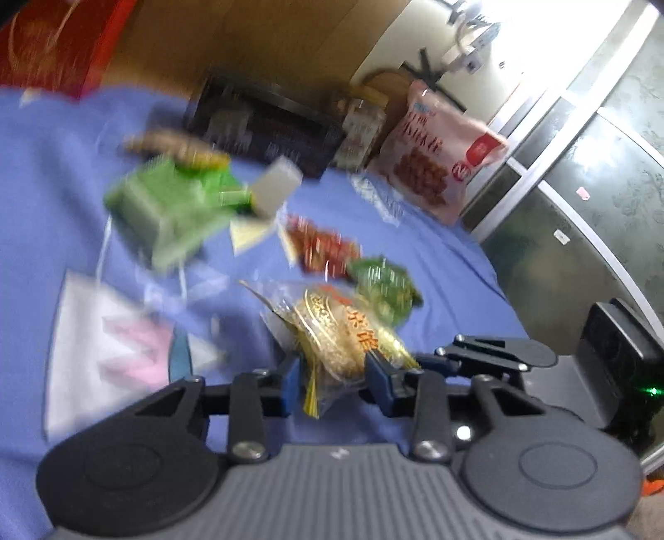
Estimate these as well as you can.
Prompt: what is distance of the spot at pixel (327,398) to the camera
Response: Roughly 14.8 centimetres

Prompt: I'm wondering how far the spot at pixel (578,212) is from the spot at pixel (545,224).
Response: Roughly 9.2 centimetres

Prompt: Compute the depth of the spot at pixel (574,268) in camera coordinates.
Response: Roughly 53.2 centimetres

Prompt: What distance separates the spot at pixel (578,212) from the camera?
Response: Roughly 52.4 centimetres

